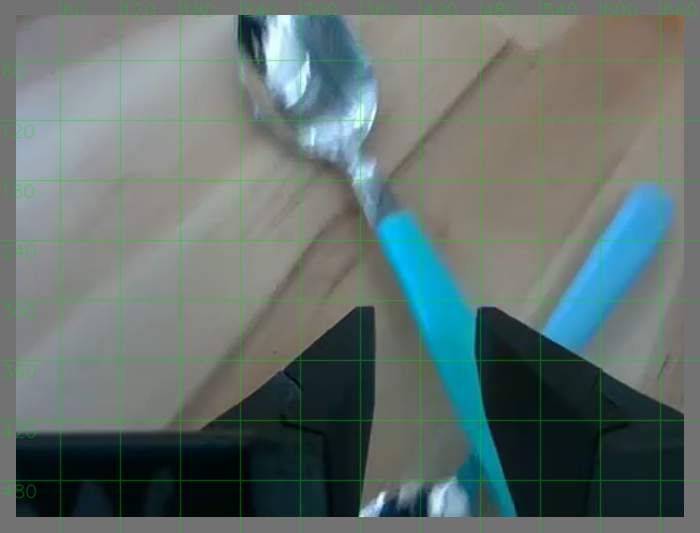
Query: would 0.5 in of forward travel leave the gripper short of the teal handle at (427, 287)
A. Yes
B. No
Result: A. Yes
